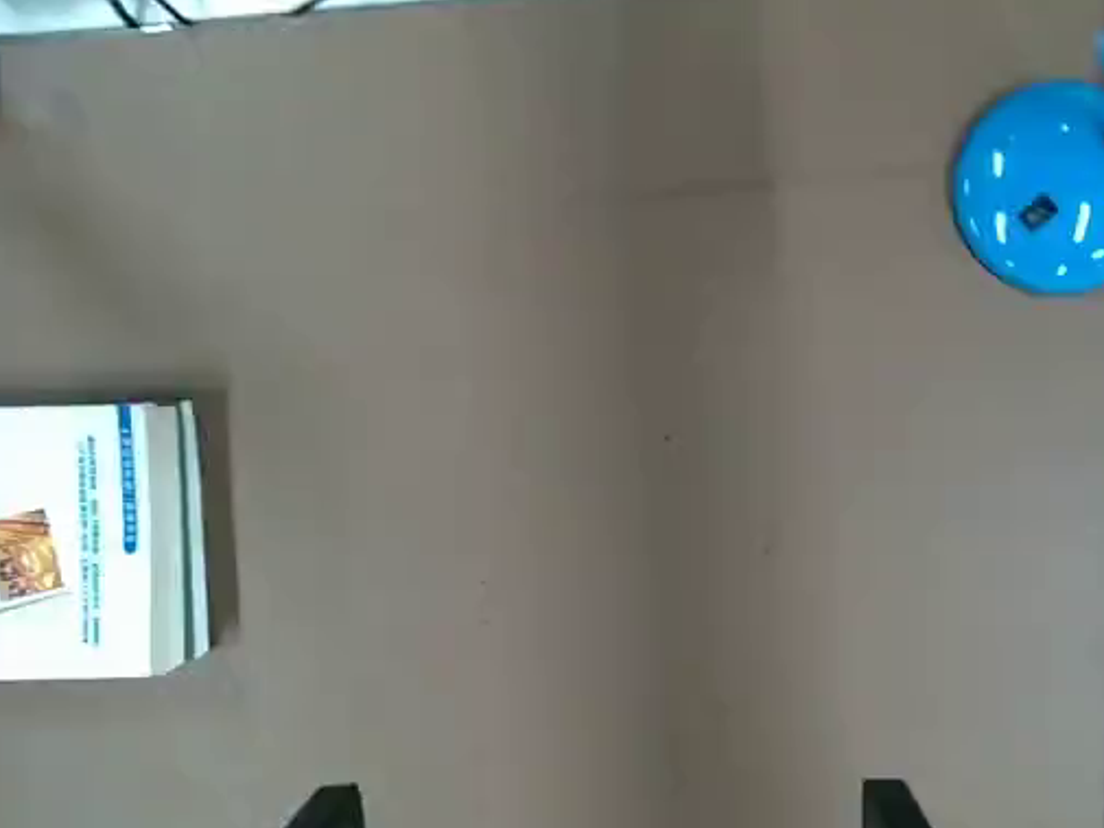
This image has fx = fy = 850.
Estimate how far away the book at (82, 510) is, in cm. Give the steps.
Physical size ≈ 16.5 cm
Edges: (79, 406), (89, 677)
Size in the image = √((89 − 79)² + (677 − 406)²) = 271 px
Depth = focal length × physical size / size in the image = 850 × 16.5 / 271 = 51.8 cm
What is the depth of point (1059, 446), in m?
0.571
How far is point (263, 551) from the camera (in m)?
0.568
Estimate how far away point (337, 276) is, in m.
0.563
